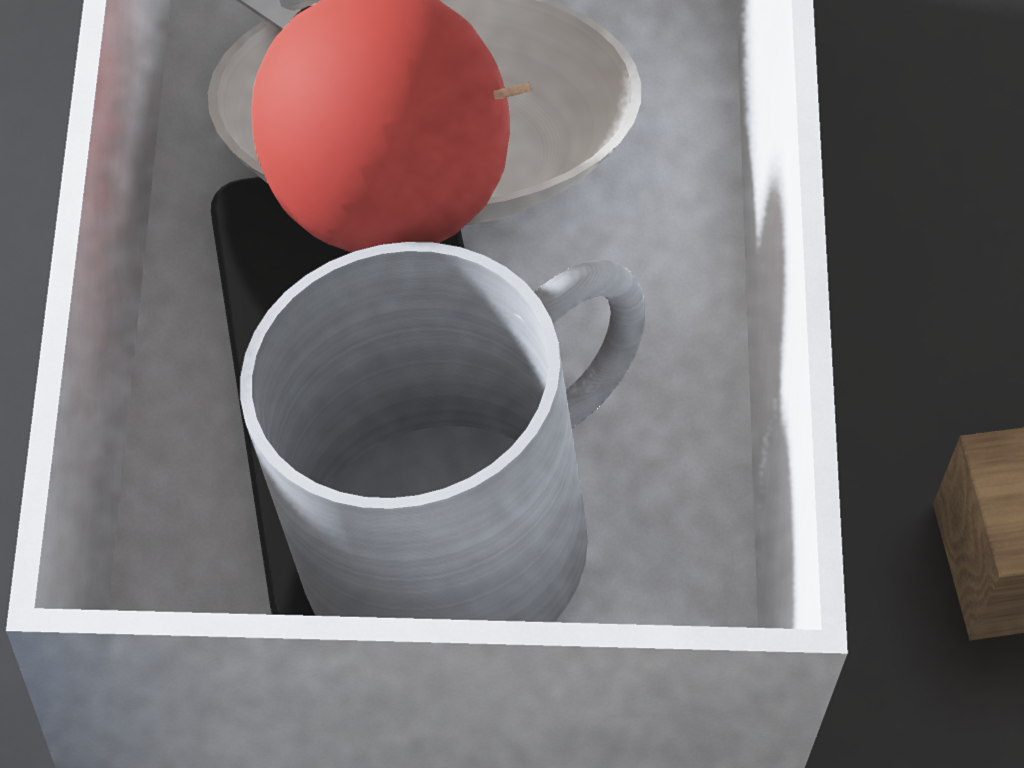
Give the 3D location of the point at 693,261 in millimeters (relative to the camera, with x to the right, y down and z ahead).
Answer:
(57, -38, 791)

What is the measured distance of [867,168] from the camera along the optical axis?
0.813 meters

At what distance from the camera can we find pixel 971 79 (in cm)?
83.2

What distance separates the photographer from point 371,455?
739mm

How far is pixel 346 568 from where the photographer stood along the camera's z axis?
659mm

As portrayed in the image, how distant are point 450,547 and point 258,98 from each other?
133 mm

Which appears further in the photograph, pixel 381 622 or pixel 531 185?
pixel 531 185

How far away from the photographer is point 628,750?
0.658 metres

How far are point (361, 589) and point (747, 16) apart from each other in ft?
0.819

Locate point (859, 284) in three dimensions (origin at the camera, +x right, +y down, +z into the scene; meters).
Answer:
(0.109, -0.031, 0.792)

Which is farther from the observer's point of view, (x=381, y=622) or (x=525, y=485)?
(x=525, y=485)

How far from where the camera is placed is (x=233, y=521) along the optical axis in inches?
29.20

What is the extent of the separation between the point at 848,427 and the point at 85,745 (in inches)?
9.95

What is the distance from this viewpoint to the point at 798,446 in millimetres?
653

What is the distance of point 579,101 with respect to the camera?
2.612ft

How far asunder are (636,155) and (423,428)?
0.421 ft

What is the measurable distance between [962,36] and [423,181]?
25.6 centimetres

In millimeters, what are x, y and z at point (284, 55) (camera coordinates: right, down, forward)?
(-61, -88, 670)

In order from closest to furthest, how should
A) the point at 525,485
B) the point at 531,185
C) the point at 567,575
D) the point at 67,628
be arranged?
the point at 67,628, the point at 525,485, the point at 567,575, the point at 531,185

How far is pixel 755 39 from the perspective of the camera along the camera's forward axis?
78.1 centimetres

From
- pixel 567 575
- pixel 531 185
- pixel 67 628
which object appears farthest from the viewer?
pixel 531 185

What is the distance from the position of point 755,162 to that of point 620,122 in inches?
1.72
